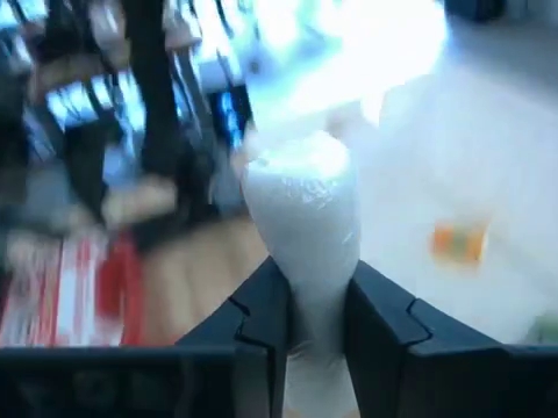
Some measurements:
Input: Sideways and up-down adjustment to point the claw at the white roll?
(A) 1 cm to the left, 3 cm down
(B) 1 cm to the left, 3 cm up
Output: B
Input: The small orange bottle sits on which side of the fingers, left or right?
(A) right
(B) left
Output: A
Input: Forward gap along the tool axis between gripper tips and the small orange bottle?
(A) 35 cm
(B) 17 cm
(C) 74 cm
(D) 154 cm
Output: A
